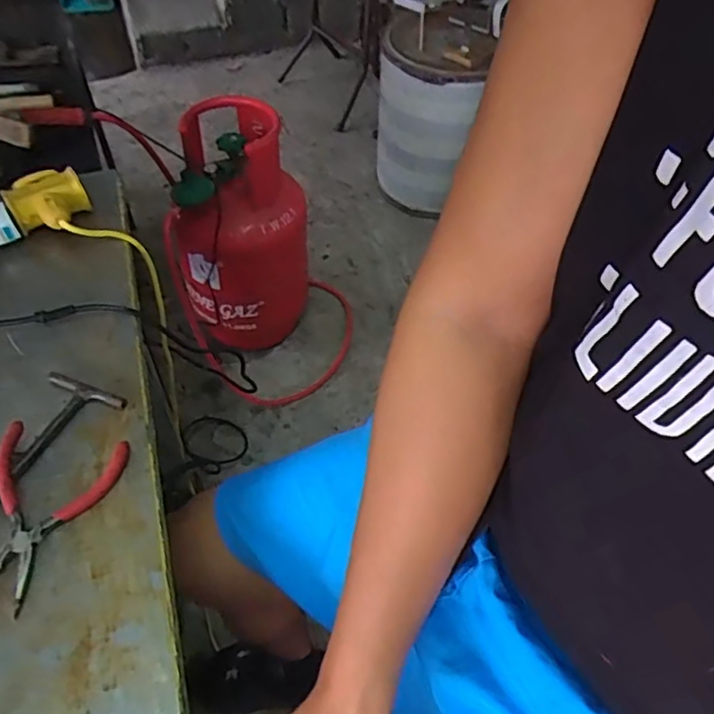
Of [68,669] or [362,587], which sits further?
[68,669]

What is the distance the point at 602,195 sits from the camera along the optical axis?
0.264 meters

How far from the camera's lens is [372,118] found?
2288 mm

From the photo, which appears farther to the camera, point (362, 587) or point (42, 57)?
point (42, 57)

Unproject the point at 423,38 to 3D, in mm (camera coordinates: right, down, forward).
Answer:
(187, -902, 1763)

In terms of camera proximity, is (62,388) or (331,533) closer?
(331,533)

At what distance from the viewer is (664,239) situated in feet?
0.723

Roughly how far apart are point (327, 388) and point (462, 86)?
882 mm

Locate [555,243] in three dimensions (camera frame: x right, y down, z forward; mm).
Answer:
(94, -54, 297)

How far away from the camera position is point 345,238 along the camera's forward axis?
6.148 feet

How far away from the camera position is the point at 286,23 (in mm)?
2598

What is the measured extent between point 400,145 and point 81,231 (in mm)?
1236

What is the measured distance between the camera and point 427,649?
400 mm

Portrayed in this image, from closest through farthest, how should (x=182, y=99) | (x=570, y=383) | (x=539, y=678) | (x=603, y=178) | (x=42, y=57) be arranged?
(x=603, y=178)
(x=570, y=383)
(x=539, y=678)
(x=42, y=57)
(x=182, y=99)

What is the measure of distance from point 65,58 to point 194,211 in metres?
0.412

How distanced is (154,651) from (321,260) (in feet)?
4.775

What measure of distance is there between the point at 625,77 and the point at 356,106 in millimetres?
2202

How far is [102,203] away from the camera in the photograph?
0.736 metres

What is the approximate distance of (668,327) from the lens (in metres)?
0.233

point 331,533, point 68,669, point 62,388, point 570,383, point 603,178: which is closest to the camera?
point 603,178

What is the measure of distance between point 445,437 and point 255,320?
1.146 m

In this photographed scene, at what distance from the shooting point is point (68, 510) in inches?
19.57

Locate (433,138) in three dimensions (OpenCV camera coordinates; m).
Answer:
(0.216, -0.611, 1.747)
